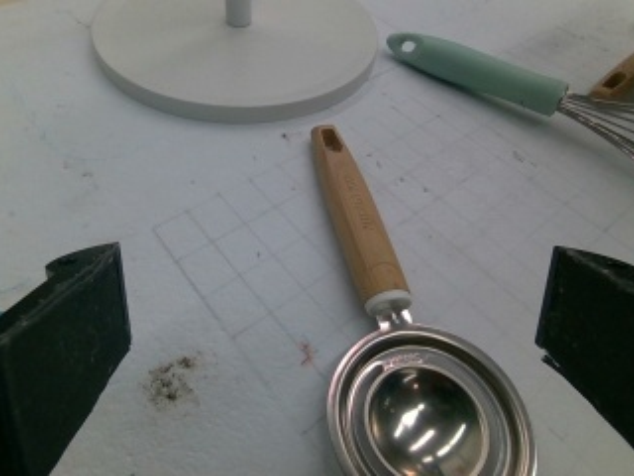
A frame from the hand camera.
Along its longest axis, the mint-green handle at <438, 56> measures 5 inches.
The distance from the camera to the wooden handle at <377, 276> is 7 inches.
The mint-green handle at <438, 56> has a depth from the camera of 12 inches.
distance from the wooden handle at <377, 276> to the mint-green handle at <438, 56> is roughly 8 inches
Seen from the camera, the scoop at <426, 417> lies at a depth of 6 inches.
